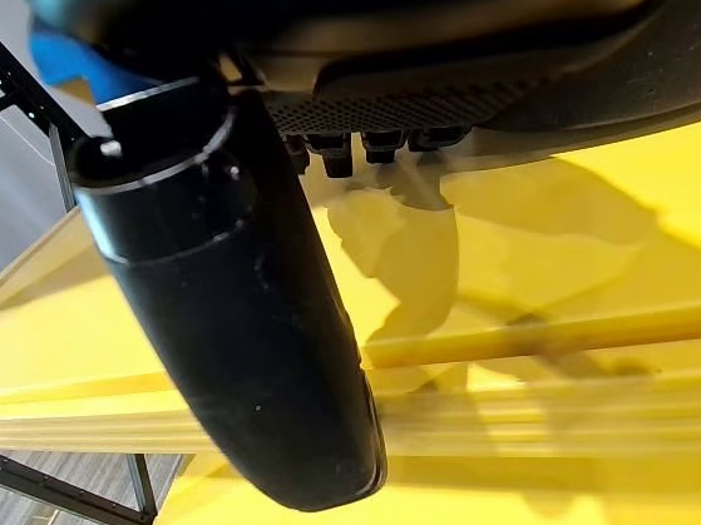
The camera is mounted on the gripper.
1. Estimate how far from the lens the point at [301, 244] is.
About 6.4 centimetres.
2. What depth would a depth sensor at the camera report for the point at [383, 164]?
The depth is 17.1 centimetres.
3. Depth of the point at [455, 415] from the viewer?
The camera is 9.3 centimetres from the point at [455, 415].
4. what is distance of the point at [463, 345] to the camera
I'd estimate 9.9 centimetres.
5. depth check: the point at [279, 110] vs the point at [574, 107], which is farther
the point at [574, 107]
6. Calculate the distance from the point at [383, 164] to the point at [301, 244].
approx 11.7 centimetres
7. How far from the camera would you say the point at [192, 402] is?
It's 7.1 centimetres away.
